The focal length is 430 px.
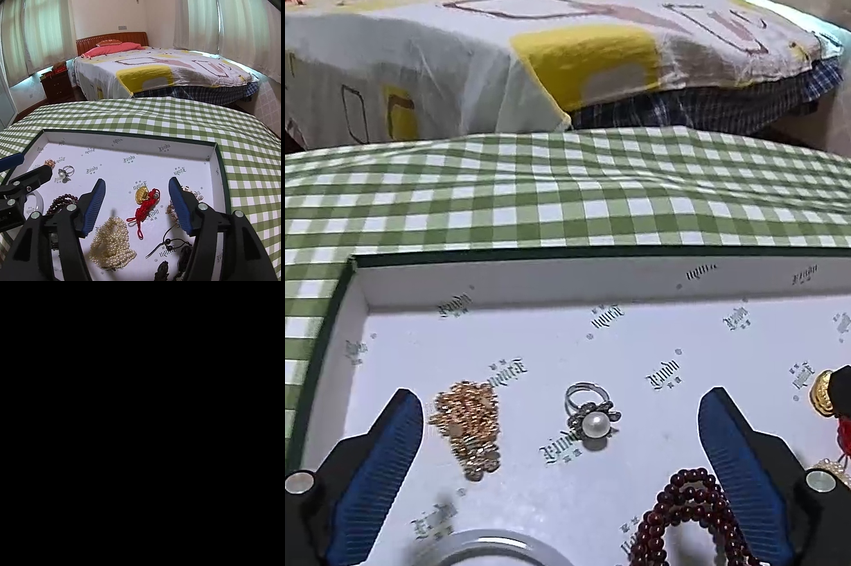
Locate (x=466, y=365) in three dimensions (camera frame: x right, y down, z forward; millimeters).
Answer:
(-46, 37, 187)

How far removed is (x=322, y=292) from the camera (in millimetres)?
212

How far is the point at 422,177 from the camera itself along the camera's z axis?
300 millimetres

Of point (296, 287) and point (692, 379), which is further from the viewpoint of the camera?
point (296, 287)

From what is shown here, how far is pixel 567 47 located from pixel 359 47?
1.224 ft

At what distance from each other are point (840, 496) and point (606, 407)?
0.342 ft

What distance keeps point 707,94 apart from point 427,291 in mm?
606

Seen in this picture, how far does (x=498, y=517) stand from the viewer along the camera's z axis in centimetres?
14.0

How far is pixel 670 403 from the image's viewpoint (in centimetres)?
18.0

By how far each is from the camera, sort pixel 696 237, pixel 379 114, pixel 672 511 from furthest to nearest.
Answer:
pixel 379 114, pixel 696 237, pixel 672 511

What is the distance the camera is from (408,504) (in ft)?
0.46

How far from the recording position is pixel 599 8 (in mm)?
574

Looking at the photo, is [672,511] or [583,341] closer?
[672,511]

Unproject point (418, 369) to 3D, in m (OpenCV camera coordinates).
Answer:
(-0.068, 0.039, 0.183)

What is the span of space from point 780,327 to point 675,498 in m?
0.12

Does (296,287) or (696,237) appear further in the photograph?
(696,237)

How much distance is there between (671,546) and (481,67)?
41.8 cm

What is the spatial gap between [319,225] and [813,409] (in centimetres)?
31.4

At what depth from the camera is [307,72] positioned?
2.346ft

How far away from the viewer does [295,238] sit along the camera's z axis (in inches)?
9.47

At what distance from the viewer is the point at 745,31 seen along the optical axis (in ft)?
2.75

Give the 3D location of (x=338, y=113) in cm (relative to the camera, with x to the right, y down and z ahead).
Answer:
(-42.8, -31.7, 67.3)

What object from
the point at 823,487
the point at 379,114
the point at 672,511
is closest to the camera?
the point at 823,487
